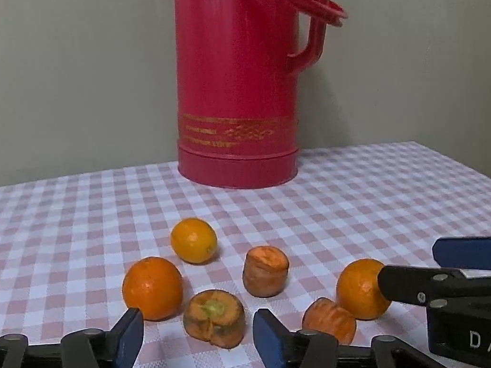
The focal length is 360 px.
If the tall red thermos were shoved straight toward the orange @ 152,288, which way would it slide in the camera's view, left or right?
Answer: left
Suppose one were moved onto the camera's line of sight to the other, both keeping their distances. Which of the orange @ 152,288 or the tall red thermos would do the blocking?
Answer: the orange
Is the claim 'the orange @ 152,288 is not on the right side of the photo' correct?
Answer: yes
